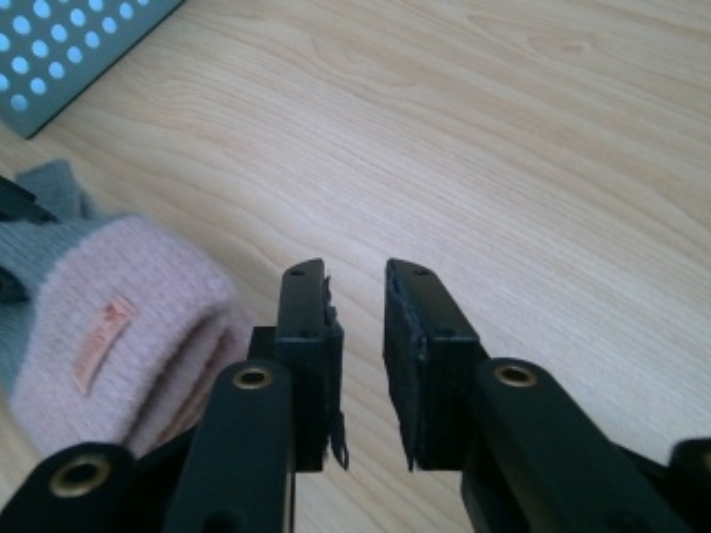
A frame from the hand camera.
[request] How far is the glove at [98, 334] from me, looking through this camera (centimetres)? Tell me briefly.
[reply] The depth of the glove at [98, 334] is 14 centimetres.
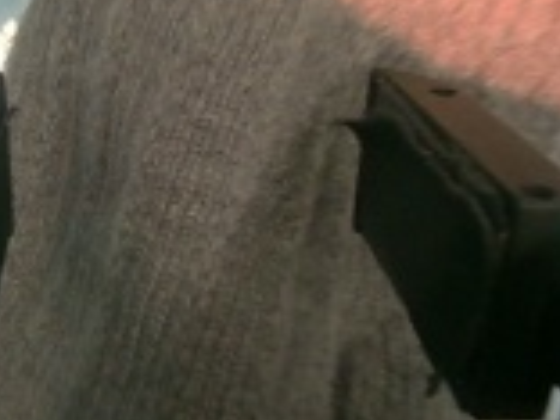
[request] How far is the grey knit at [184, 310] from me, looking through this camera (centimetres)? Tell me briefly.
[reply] The depth of the grey knit at [184, 310] is 13 centimetres.
